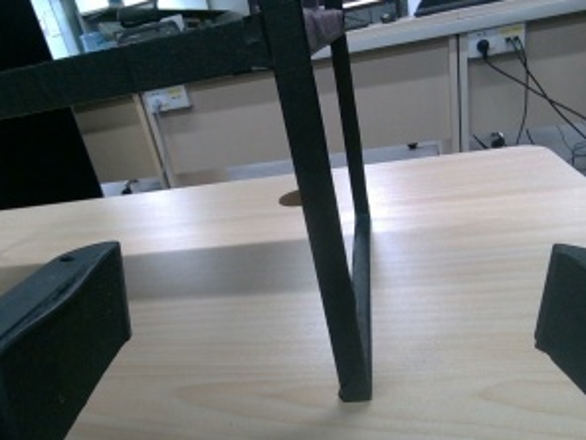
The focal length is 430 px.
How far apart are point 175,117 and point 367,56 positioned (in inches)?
31.25

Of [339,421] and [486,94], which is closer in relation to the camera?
[339,421]

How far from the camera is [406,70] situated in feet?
5.006

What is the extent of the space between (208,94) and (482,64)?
39.41 inches

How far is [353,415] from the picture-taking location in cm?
18.4

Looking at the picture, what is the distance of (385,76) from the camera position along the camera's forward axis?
1.547 metres

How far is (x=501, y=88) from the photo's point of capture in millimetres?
1497

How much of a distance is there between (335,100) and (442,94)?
380 millimetres

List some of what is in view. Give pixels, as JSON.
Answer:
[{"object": "shelf leg", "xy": [323, 209]}]

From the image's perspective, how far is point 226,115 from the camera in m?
1.715

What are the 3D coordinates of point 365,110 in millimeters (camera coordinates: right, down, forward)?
(268, -409, 1608)

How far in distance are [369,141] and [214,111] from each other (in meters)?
0.620

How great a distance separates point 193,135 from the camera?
1.778 meters

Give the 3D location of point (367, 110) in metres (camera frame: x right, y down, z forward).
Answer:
(0.276, -0.408, 1.607)

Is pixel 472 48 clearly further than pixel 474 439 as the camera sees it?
Yes

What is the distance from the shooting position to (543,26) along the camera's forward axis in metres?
1.404

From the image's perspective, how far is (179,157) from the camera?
183.0 centimetres
